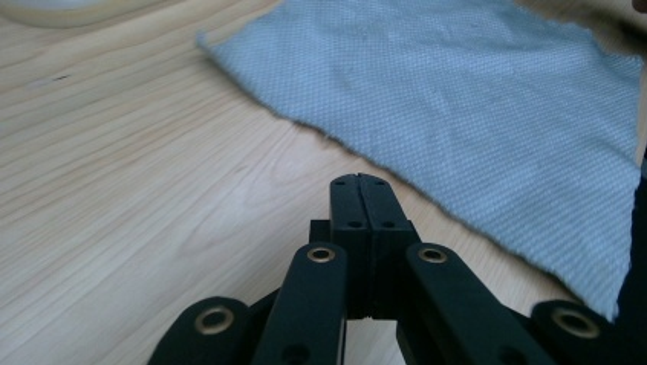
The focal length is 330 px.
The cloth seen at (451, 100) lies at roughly 197 millimetres from the camera.
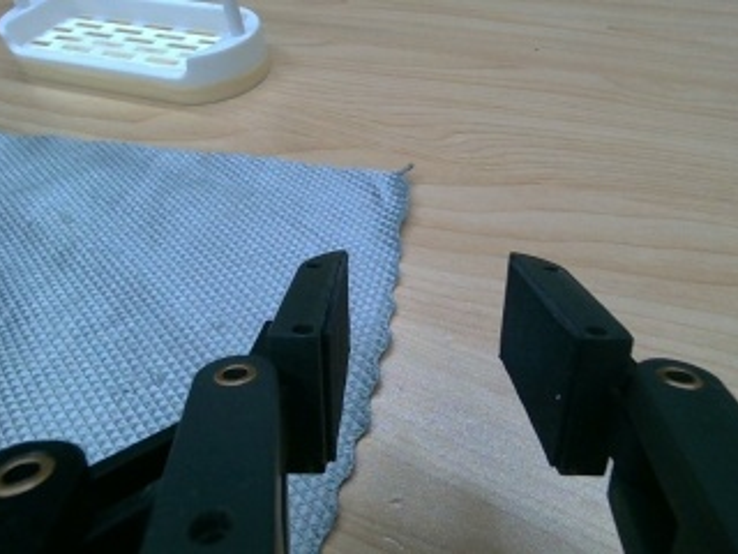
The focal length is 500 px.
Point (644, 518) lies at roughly 63 millimetres from the camera.
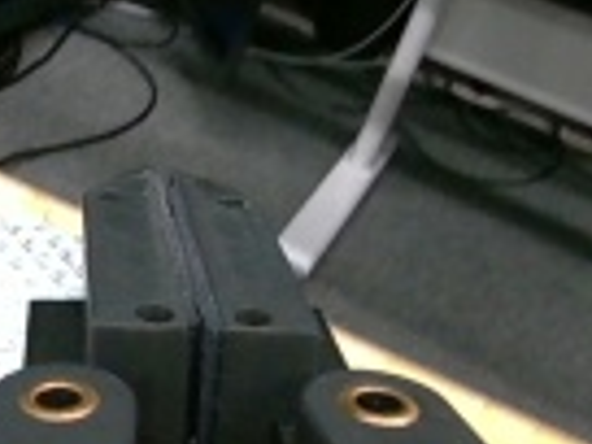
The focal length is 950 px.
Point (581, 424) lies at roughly 1381 millimetres from the camera.
